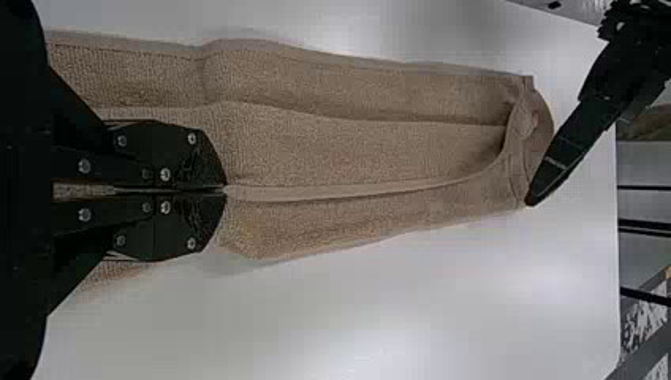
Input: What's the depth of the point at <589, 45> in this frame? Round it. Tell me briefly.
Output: 0.54 m from the camera.
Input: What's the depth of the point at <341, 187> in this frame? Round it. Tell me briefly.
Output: 0.29 m from the camera.
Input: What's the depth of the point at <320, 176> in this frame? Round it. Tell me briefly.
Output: 0.28 m from the camera.
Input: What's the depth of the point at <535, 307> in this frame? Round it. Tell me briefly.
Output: 0.47 m from the camera.
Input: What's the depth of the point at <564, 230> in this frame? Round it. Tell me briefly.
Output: 0.51 m from the camera.
